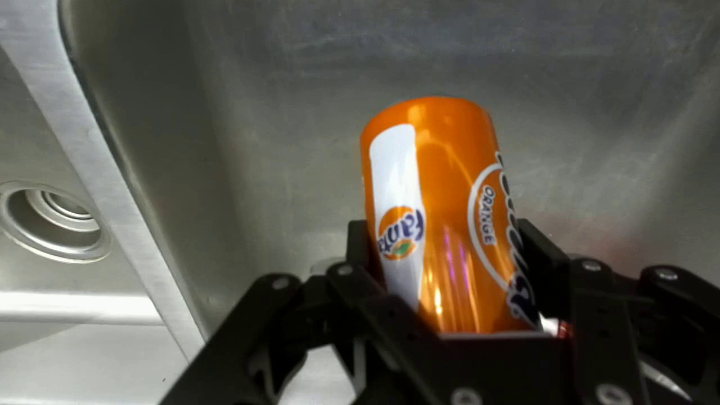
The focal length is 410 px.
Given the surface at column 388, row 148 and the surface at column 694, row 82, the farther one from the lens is the surface at column 694, row 82.
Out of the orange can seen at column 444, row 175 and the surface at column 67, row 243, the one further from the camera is the surface at column 67, row 243.
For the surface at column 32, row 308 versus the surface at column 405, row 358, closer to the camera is the surface at column 405, row 358.
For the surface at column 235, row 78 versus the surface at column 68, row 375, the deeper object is the surface at column 68, row 375.
